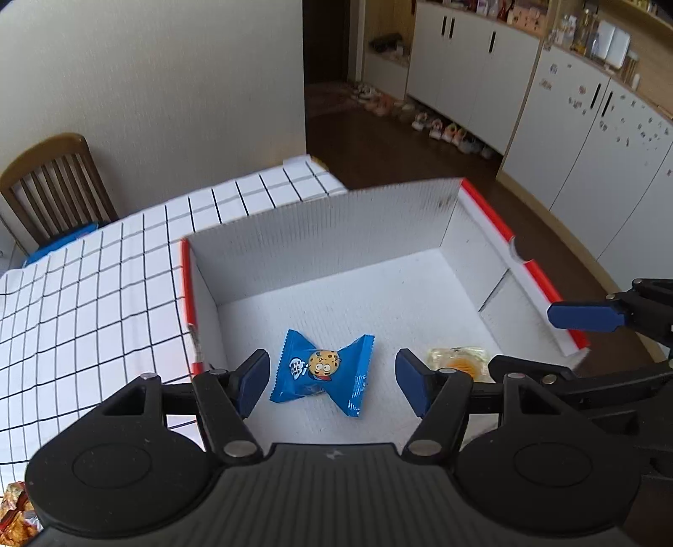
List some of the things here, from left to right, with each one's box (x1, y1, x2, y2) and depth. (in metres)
white cardboard box: [183, 179, 588, 450], 0.362 m
blue snack packet: [270, 329, 374, 417], 0.250 m
shoe: [373, 94, 395, 117], 2.197 m
shoe: [398, 103, 418, 124], 2.093 m
white cabinet: [407, 2, 452, 107], 1.503 m
shoe: [411, 112, 429, 131], 2.031 m
shoe: [429, 118, 443, 140], 1.978 m
white cabinet: [435, 10, 495, 128], 1.351 m
shoe: [441, 123, 458, 143], 1.929 m
shoe: [458, 135, 482, 154], 1.862 m
white cabinet: [468, 23, 539, 154], 1.211 m
white cabinet: [503, 47, 609, 209], 1.033 m

